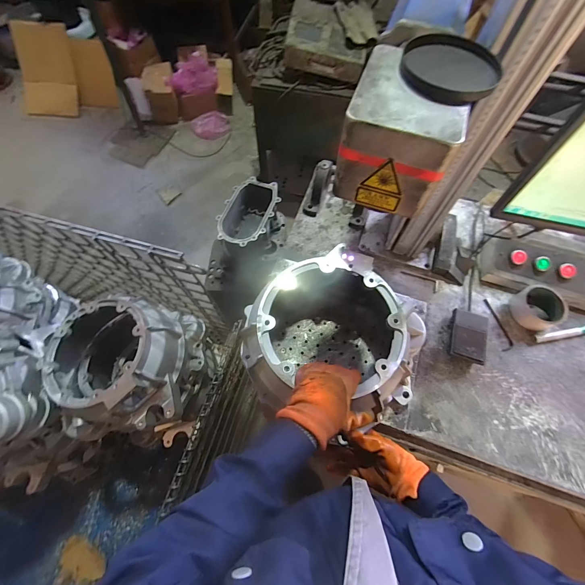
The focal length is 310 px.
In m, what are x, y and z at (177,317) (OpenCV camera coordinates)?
(-0.306, 0.067, 0.813)

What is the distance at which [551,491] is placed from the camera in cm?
54.8

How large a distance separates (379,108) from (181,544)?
423 millimetres

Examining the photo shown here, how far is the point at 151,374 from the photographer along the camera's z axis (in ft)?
2.212

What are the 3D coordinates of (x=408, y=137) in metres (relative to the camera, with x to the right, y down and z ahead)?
(0.096, -0.128, 0.254)

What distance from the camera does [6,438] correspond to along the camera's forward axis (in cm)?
63.0

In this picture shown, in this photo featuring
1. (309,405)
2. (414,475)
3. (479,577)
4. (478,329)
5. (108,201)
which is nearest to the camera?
(479,577)

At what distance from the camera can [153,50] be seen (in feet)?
6.949

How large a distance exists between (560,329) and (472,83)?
0.635 meters

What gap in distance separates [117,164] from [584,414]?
2.343 m

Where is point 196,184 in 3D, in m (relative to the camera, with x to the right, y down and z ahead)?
(-0.587, -0.655, 1.864)

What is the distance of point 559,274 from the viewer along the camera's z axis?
673 millimetres

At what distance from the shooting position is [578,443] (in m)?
0.571

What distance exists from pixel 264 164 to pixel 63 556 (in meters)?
1.727

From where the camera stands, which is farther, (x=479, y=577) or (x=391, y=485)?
(x=391, y=485)

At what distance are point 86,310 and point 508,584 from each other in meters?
0.835

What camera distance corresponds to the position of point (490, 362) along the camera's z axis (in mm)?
627

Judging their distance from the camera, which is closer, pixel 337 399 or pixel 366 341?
pixel 337 399

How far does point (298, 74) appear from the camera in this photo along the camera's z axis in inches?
48.59

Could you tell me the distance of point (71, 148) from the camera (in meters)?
1.977

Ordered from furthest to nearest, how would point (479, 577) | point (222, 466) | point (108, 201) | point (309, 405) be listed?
point (108, 201)
point (309, 405)
point (222, 466)
point (479, 577)

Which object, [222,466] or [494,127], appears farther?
[494,127]

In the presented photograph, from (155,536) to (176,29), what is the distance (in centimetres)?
281.9
